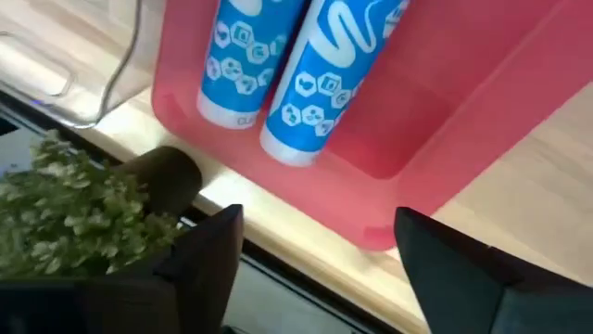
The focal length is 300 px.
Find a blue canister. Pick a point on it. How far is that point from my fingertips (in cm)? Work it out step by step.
Where the fingertips would meet: at (326, 222), depth ≈ 11.0 cm
Blue canister: at (348, 26), depth ≈ 13.8 cm
Ahead = object depth - fingertip depth = 13.8 - 11.0 = 2.8 cm
Right of the fingertips ≈ 1.3 cm
Down from the fingertips ≈ -8.5 cm
Distance = sqrt(ahead^2 + right^2 + down^2) = sqrt(2.8^2 + 1.3^2 + (-8.5)^2) = 9.0 cm
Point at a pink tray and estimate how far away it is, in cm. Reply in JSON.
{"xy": [485, 63], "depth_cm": 18.4}
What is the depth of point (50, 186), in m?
0.171
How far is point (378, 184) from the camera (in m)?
0.254
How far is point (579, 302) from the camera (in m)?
0.045
